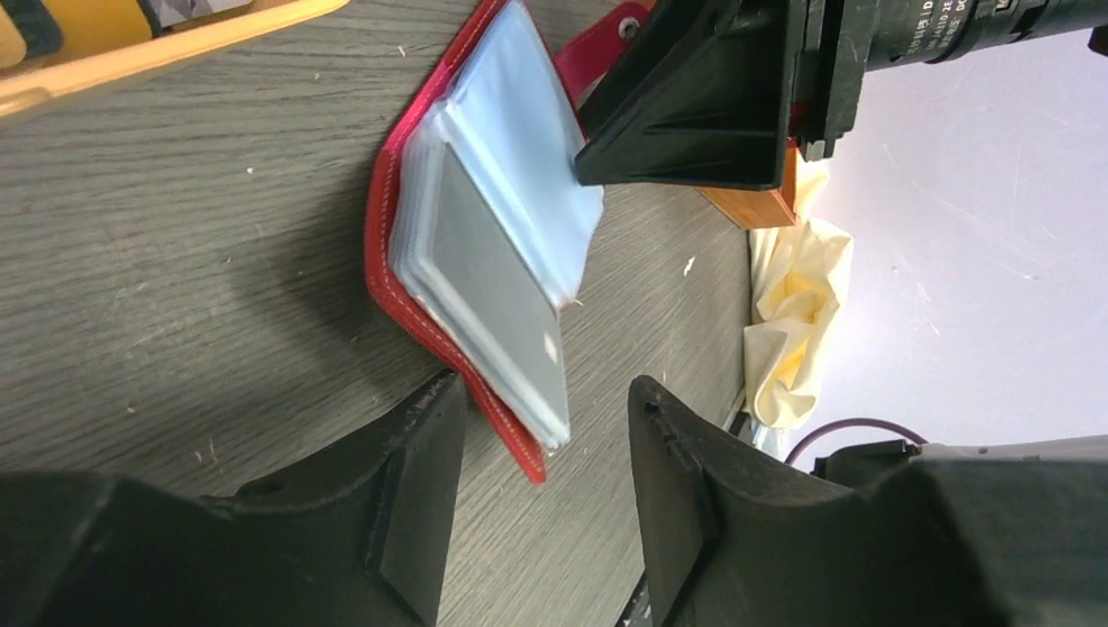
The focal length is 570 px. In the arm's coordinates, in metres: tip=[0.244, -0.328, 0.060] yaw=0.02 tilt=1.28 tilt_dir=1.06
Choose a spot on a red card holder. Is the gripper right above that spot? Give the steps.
Red card holder: pixel (587, 58)
Where the gripper would land: (497, 384)
Offset right in the image ≈ 0.085 m
Offset up in the image ≈ 0.143 m
Image right, in the arm's axes = (cos(yaw), sin(yaw)) = (cos(0.02), sin(0.02)) = (1.000, 0.020)
Image up, in the arm's axes = (-sin(yaw), cos(yaw)) = (-0.020, 1.000)
Move = offset right × image right + offset up × image up = 0.085 × (1.000, 0.020) + 0.143 × (-0.020, 1.000) = (0.082, 0.145) m
Target = tip + move = (0.244, -0.328) + (0.082, 0.145) = (0.326, -0.183) m
Length of the move = √(0.082² + 0.145²) = 0.167 m
Lined up (within 0.02 m)? 0.167 ≥ 0.02, so no
